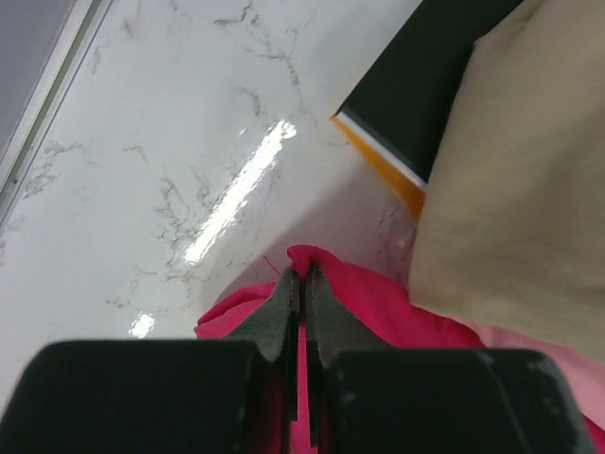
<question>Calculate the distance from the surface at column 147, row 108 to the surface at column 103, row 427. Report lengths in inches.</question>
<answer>I get 9.5 inches.</answer>
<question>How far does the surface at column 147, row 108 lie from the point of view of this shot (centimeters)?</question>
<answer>Close to 23.5 centimeters.</answer>
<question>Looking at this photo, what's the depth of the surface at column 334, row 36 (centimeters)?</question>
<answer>The camera is 21.2 centimeters from the surface at column 334, row 36.</answer>
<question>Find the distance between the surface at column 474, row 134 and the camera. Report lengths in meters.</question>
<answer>Roughly 0.171 meters.</answer>
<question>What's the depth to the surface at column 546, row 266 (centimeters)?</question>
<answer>Approximately 15.7 centimeters.</answer>
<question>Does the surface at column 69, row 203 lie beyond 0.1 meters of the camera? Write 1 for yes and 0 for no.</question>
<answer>1</answer>
